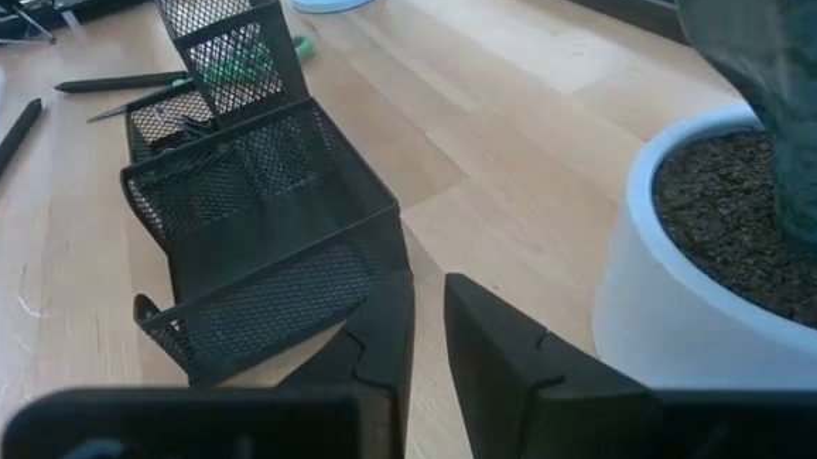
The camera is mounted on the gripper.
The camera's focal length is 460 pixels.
* **tip-to-round white plant pot @ (731, 280) offset:** 0.075 m to the right, 0.002 m up and 0.006 m forward
